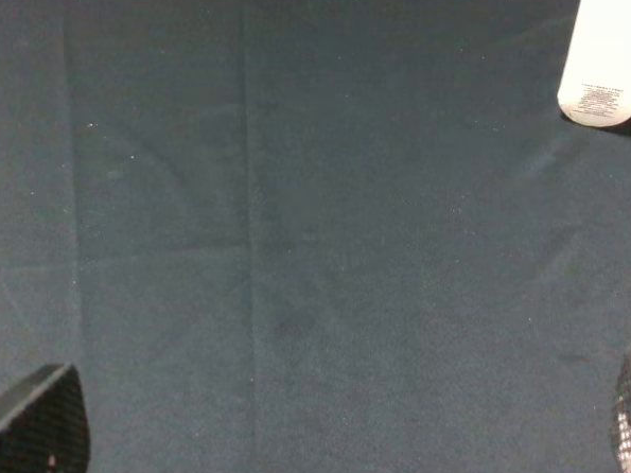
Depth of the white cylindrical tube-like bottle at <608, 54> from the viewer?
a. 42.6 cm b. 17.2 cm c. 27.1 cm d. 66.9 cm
a
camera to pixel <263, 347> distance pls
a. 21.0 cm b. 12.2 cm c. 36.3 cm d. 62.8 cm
c
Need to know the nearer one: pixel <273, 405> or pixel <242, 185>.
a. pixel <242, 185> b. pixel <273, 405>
b
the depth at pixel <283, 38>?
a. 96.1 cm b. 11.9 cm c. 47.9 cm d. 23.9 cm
c
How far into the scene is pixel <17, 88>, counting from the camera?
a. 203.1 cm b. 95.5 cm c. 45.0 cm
c
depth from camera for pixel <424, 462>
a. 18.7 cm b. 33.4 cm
b
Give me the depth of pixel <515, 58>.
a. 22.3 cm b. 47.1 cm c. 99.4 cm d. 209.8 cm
b
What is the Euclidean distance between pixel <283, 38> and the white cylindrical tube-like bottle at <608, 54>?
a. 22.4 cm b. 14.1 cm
a
